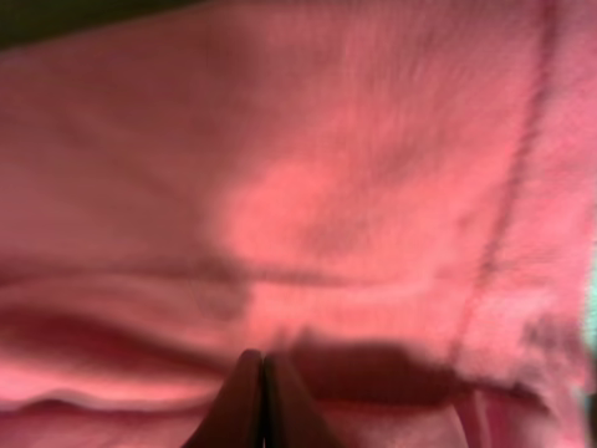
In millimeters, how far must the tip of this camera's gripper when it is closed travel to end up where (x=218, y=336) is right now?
23

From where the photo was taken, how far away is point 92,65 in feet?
0.25

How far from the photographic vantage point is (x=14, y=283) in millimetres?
101

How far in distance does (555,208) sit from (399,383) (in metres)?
0.07

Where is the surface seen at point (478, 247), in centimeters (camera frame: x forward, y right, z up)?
(10.2, 4.4, -0.6)

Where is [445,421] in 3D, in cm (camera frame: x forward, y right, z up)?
(13.2, 4.6, -6.3)

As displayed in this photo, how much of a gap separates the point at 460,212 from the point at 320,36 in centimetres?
5.1

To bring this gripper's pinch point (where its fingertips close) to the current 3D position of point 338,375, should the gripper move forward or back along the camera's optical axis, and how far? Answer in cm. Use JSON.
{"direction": "forward", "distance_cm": 2.8}

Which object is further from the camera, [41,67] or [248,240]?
[248,240]

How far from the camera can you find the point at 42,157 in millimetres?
85

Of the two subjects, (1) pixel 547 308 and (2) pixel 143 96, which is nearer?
(2) pixel 143 96

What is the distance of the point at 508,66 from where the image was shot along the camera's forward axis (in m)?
0.08

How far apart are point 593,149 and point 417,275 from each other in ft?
0.15

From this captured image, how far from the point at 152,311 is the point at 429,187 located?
7.8 centimetres

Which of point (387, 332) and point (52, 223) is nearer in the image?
point (52, 223)

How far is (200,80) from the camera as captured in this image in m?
0.08

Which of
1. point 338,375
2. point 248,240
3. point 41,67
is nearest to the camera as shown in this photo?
point 41,67

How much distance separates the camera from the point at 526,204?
9.6 cm

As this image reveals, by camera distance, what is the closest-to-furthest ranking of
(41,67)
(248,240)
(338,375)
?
(41,67), (248,240), (338,375)

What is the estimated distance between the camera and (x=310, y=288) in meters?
0.11

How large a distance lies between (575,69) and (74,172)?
0.10 meters

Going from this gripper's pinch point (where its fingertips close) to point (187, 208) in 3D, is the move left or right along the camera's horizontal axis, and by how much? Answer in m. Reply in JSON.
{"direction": "left", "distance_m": 0.017}

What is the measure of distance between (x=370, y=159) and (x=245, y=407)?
0.182 feet

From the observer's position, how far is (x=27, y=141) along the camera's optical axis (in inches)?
3.26

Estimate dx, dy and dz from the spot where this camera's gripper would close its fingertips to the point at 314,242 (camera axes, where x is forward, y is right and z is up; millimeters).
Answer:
(4, 12, 30)

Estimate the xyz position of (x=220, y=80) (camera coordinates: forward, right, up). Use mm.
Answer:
(79, -15, 28)

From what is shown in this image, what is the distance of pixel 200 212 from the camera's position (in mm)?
93
